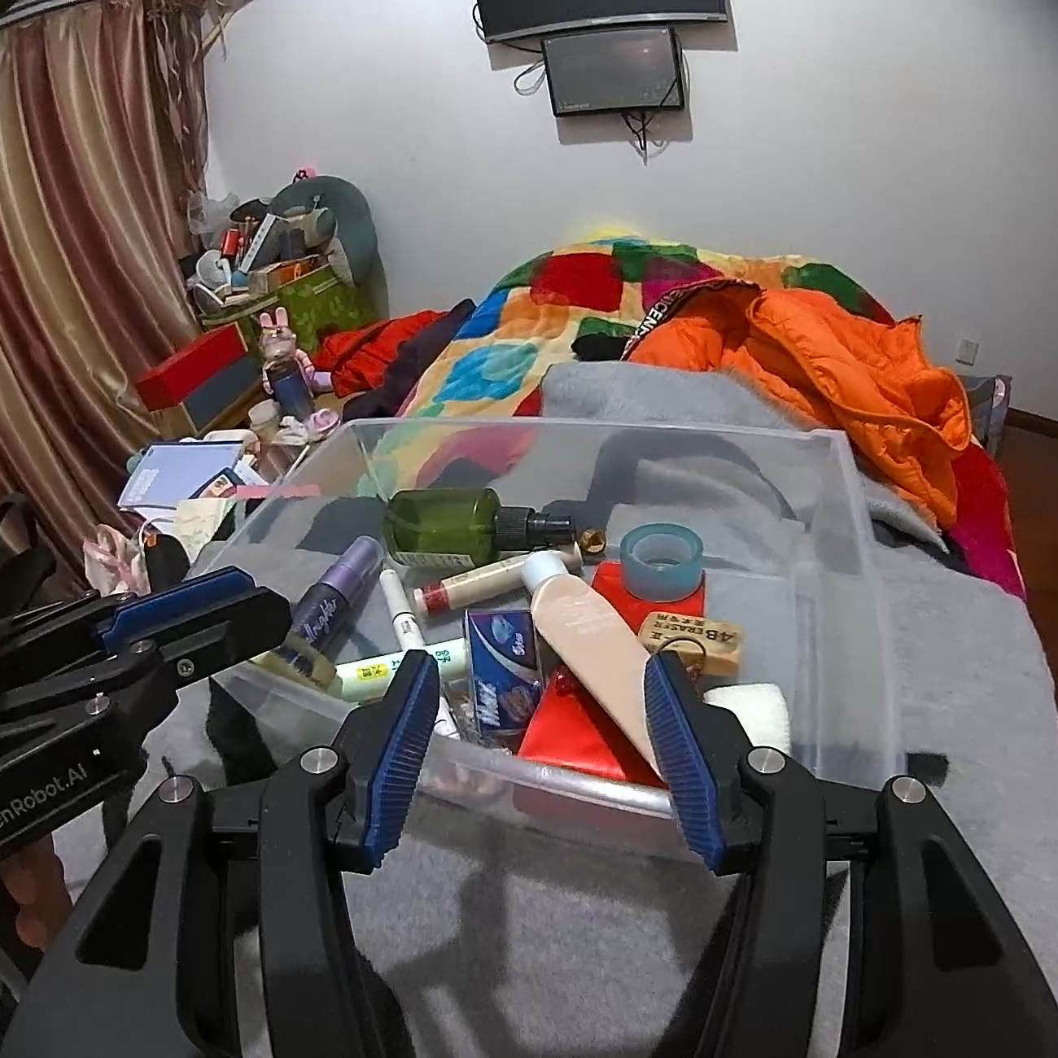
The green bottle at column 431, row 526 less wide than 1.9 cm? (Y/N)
N
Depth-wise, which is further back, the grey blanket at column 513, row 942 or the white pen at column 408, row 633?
Farther: the white pen
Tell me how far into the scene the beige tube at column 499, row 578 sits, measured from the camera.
About 23.8 cm from the camera.
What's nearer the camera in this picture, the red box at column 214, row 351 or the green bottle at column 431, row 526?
Should be the green bottle.
